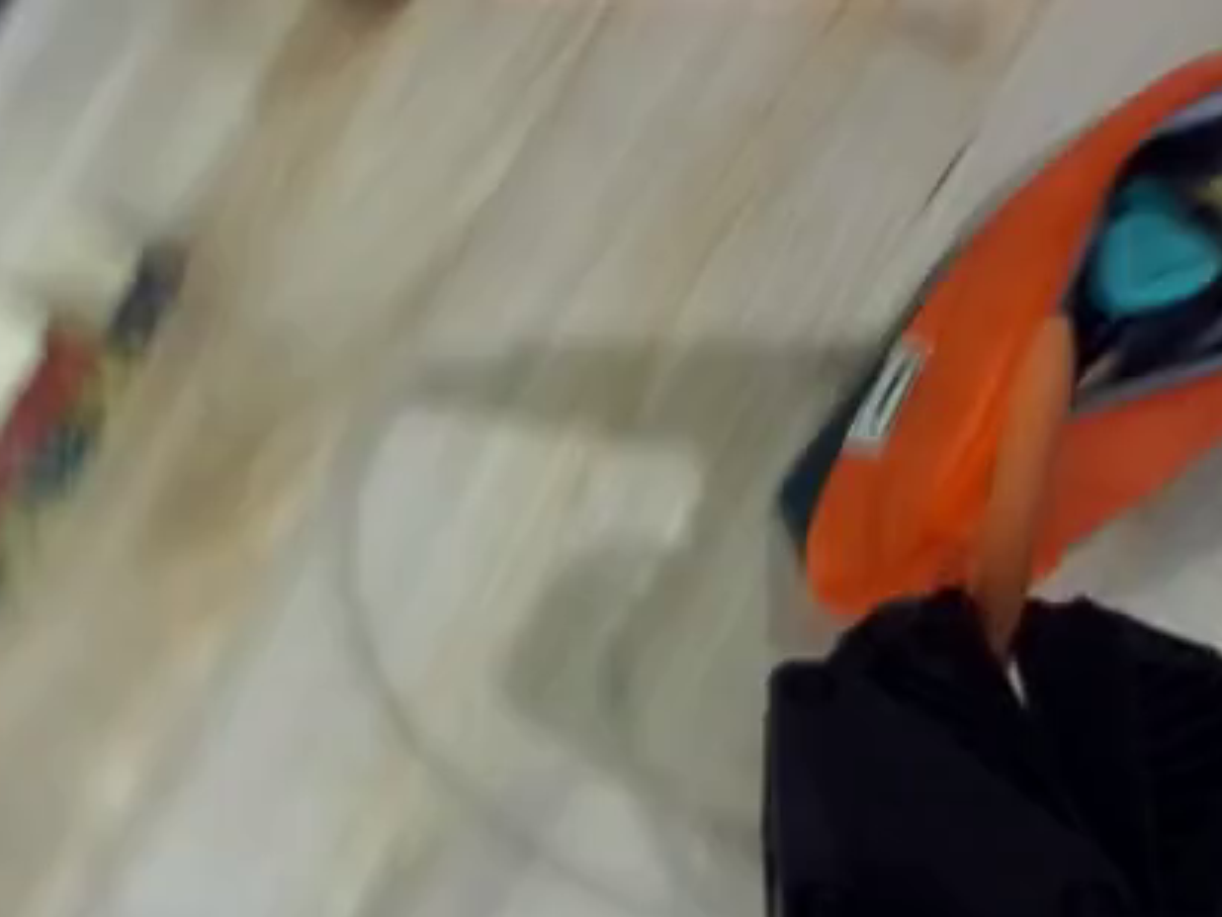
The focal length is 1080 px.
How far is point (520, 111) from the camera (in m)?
0.396
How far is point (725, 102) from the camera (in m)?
0.399
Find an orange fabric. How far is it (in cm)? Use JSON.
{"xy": [909, 491], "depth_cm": 31.8}
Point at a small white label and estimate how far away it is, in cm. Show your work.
Position in the image: (873, 416)
Edge pixels: (861, 445), (913, 342)
Apparent span = √((913 - 861)² + (445 - 342)²) = 115 px
Real span ≈ 3.9 cm
Distance from the camera = focal length · real span / apparent span = 1080 · 3.9 / 115 = 36.6 cm
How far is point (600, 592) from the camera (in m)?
0.403
